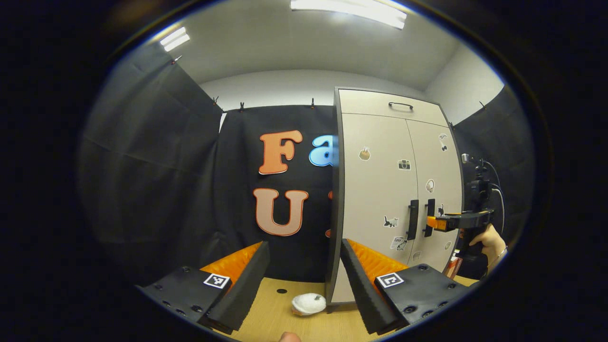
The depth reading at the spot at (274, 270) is 78.5 centimeters.
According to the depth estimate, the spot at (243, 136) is 96.3 centimeters from the camera.
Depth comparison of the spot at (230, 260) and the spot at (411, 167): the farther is the spot at (411, 167).
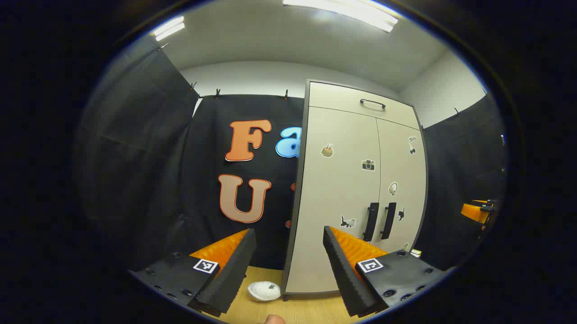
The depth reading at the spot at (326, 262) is 35.8 centimeters.
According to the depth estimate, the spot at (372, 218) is 34.5 centimeters from the camera.
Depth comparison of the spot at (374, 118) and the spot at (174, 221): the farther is the spot at (174, 221).
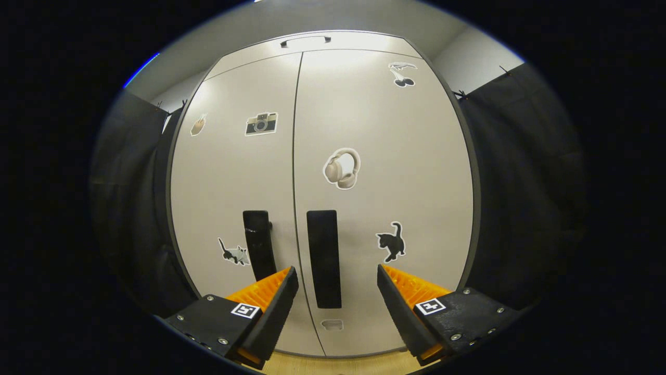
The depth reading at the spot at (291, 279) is 12.9 centimeters.
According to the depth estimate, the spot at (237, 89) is 21.1 centimeters from the camera.
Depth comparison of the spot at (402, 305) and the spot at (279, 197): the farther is the spot at (279, 197).
